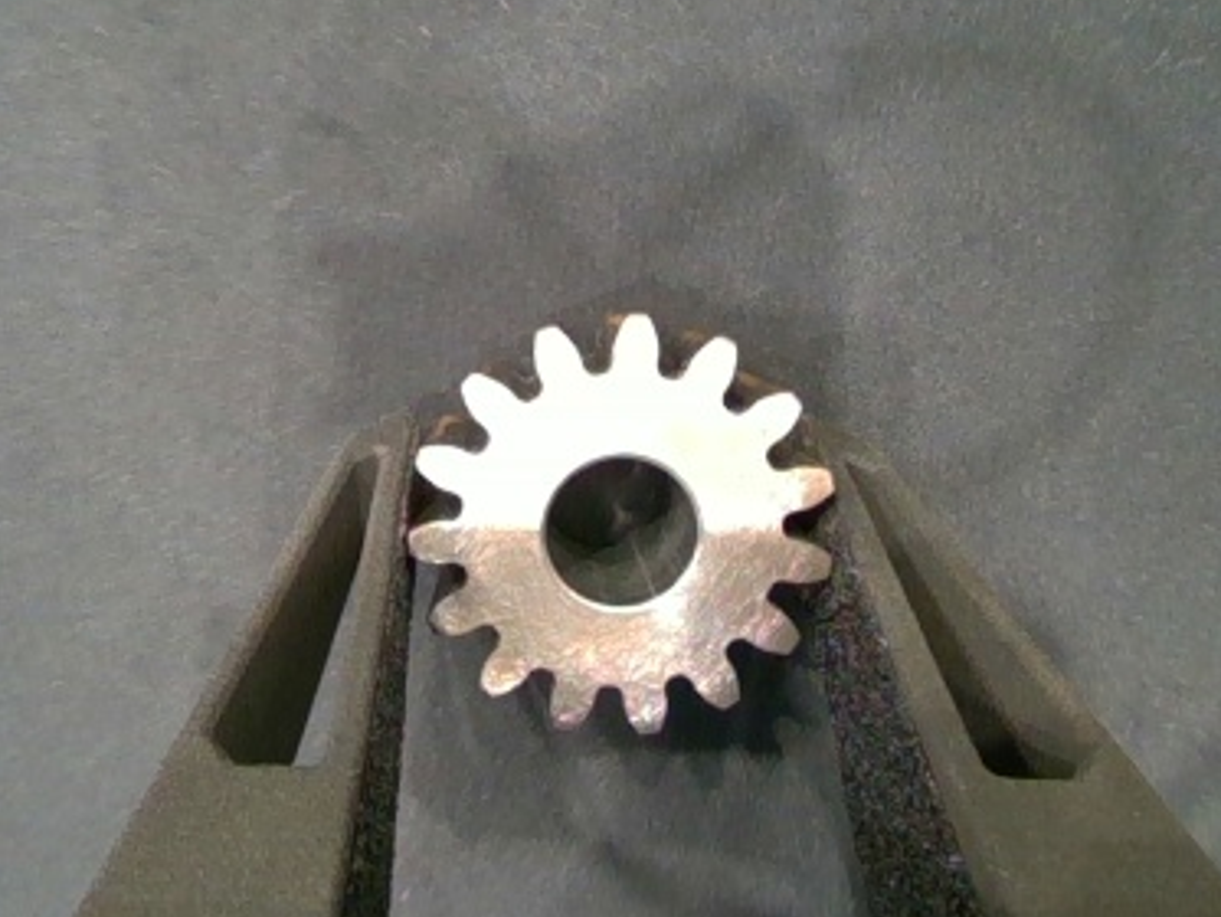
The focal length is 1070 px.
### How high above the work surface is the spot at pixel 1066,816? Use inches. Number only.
2.3

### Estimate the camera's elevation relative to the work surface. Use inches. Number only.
5.0

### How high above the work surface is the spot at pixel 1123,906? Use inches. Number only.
2.6

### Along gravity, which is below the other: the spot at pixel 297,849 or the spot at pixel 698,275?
spot at pixel 698,275

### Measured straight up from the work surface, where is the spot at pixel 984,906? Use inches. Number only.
2.5

